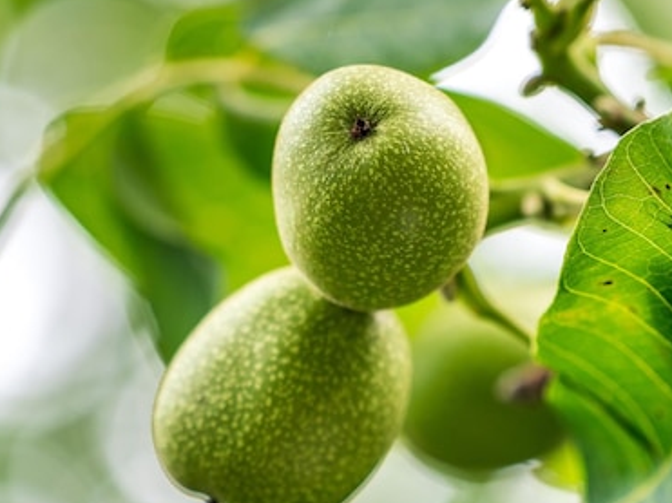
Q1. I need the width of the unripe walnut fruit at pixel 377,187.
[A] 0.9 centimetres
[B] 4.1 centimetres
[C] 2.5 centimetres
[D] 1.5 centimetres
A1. [B]

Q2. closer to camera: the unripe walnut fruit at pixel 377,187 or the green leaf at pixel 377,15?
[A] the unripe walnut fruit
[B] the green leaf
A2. [A]

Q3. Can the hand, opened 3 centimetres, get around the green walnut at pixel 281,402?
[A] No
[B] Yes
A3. [A]

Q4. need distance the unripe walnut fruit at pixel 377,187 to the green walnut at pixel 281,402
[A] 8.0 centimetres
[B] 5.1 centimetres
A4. [B]

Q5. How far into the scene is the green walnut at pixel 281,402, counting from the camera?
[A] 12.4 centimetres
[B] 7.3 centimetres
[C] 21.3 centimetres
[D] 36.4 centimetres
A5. [D]

